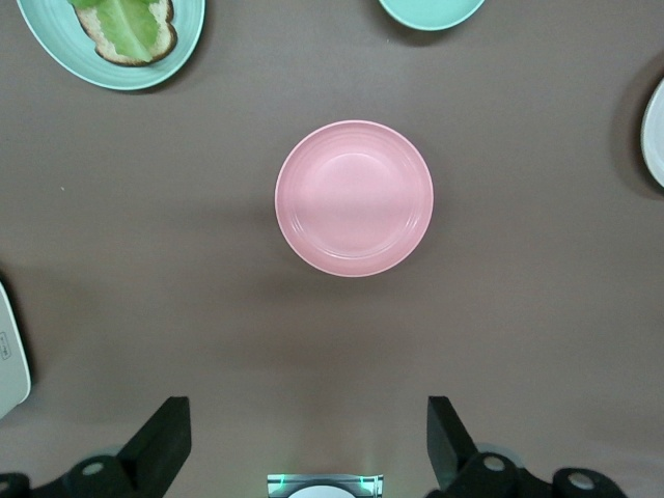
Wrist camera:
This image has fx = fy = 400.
Please report the distance between the lens and the spot at (309, 404).
62.0 centimetres.
Quick one: depth of the spot at (430, 22)?
43.2 centimetres.
Compare the spot at (482, 111) with the spot at (474, 474): which one is closer to the camera?
The spot at (474, 474).
Check the photo: how much farther is the spot at (419, 417) than the spot at (602, 120)?
13.0 centimetres.
The spot at (93, 285) — depth?
55.3 centimetres.
Kindly provide the distance between the spot at (482, 111) and the spot at (309, 404).
48.2 centimetres.
Q: distance between the spot at (474, 474) and the spot at (430, 22)?
45.7 centimetres.
